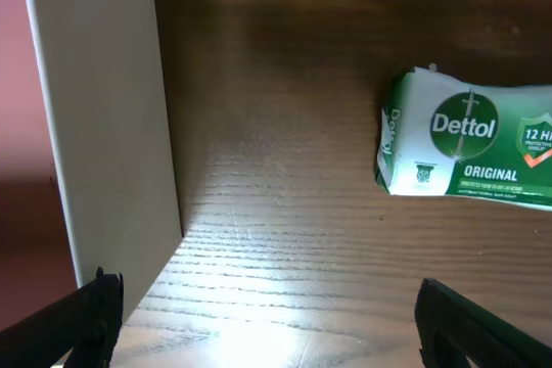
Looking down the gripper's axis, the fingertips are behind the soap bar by 62 mm.
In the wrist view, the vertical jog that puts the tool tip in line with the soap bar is 28 mm up.
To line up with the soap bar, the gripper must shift right.
